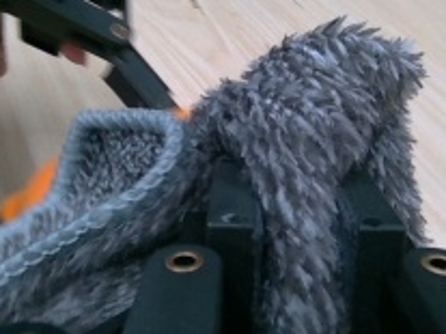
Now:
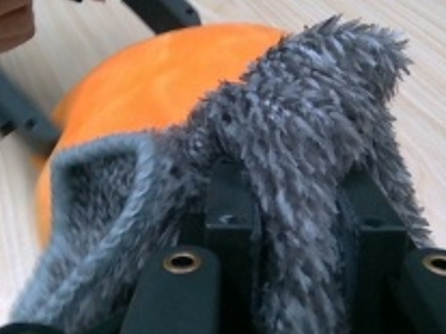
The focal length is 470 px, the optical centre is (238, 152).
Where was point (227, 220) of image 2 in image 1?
on the gripper
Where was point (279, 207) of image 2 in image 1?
moved
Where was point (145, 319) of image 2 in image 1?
on the gripper
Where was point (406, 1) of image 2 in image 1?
hidden
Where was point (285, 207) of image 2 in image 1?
moved
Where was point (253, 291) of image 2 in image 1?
on the gripper
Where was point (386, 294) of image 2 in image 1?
on the gripper
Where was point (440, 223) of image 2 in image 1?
out of view
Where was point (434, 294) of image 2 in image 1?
on the gripper
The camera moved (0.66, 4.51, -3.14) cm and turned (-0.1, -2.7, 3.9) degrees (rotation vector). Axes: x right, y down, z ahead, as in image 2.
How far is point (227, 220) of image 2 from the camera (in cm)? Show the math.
Same point in image 1: it moves with the camera, so can't triangulate
Depth ≈ 7.2 cm
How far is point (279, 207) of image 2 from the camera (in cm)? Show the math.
Same point in image 1: it moved, so can't triangulate
Depth ≈ 7.7 cm
